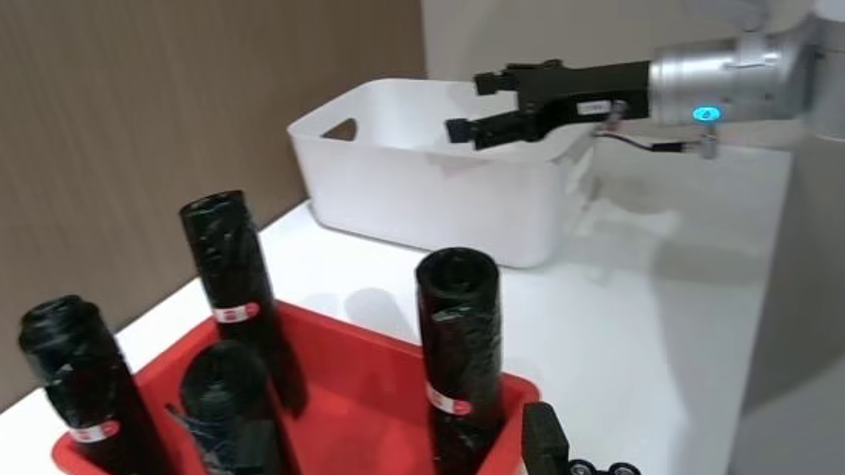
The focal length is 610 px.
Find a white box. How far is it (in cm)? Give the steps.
Position in the image: (397, 183)
Edges: (287, 130), (575, 194)
Apparent span = √((575 − 287)² + (194 − 130)²) = 295 px
Real span ≈ 29.7 cm
Distance = focal length × real span ÷ apparent span = 610 × 29.7 ÷ 295 = 61.4 cm
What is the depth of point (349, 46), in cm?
77.6
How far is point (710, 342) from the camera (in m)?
0.452
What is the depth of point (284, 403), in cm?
43.1
